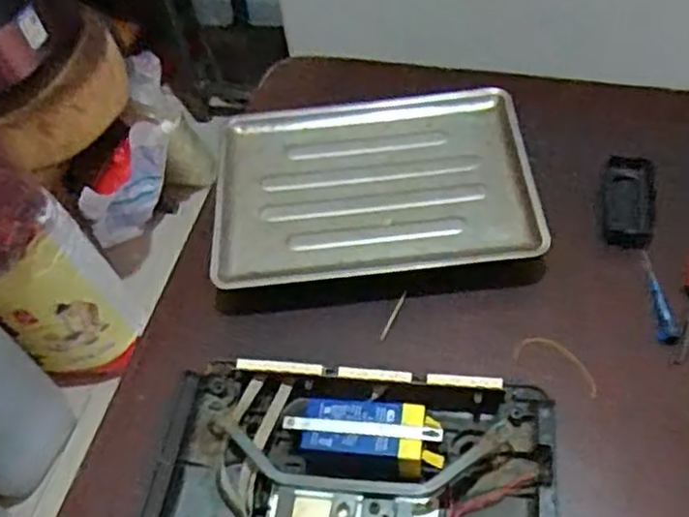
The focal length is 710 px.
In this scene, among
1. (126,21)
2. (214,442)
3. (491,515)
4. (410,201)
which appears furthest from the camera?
(126,21)

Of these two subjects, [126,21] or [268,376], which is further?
[126,21]

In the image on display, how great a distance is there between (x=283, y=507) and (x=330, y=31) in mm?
1077

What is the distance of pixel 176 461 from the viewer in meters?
0.604

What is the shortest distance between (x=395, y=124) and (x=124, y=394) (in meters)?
0.423

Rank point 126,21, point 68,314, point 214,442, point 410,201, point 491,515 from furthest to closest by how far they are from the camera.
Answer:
point 126,21, point 68,314, point 410,201, point 214,442, point 491,515

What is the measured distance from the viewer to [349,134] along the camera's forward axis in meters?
0.838

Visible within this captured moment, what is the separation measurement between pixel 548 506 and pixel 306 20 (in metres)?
1.114

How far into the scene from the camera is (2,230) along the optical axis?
119.2cm

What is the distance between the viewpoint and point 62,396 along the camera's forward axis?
4.675 feet

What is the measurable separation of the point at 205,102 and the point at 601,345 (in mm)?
1633

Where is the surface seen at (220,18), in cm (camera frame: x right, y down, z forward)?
(-32.5, -62.9, 188.7)

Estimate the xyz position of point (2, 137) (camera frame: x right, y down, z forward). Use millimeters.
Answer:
(-614, -217, 1317)

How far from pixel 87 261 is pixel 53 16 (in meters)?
0.463

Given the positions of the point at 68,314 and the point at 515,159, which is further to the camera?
the point at 68,314

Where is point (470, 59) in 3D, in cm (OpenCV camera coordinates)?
(27.5, -43.3, 152.8)

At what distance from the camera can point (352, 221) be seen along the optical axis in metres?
0.766

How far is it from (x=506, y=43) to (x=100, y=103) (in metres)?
0.864

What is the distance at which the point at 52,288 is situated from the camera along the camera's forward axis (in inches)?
52.24

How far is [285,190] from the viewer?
31.42 inches

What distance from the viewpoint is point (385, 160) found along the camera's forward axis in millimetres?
821

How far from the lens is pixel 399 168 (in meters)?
0.811
